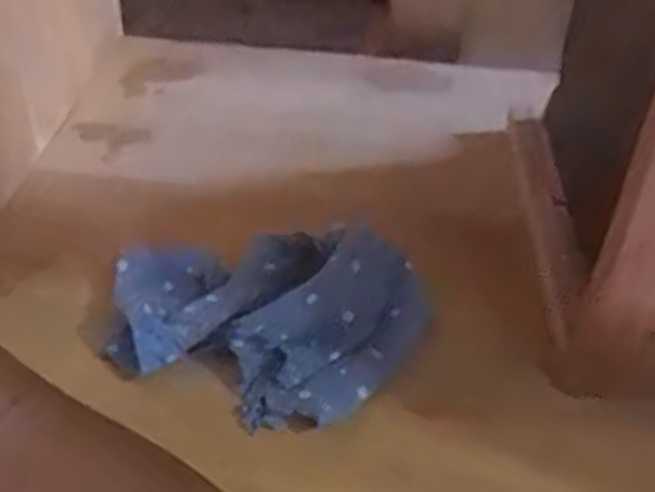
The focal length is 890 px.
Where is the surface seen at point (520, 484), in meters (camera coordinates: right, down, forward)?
(0.101, 0.125, 0.468)

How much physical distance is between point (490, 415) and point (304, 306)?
4.80 inches

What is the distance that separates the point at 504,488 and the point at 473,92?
0.391 meters

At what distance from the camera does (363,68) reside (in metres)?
0.809

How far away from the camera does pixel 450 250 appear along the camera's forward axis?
2.029ft

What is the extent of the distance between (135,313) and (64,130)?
266 millimetres

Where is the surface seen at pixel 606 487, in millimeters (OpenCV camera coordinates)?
(145, 126, 466)

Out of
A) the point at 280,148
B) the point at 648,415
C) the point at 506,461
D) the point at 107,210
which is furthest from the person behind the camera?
the point at 280,148

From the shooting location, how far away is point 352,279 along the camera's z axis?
51.3 centimetres

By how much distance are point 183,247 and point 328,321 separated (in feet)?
0.383

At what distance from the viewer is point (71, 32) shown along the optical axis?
72.4 centimetres

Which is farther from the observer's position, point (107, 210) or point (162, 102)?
point (162, 102)

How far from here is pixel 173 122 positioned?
2.418 ft

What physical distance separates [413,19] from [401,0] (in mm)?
26

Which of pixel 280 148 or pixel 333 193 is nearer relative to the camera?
pixel 333 193

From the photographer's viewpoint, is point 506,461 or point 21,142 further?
point 21,142

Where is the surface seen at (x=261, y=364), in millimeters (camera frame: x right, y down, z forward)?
(-38, 69, 507)

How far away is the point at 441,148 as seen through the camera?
28.30 inches

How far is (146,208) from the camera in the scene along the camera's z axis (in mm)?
605

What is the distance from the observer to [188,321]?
1.664ft

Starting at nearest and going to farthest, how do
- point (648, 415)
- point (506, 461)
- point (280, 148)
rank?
point (506, 461) < point (648, 415) < point (280, 148)

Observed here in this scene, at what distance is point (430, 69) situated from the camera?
0.793 metres

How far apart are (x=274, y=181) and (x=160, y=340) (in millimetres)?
216
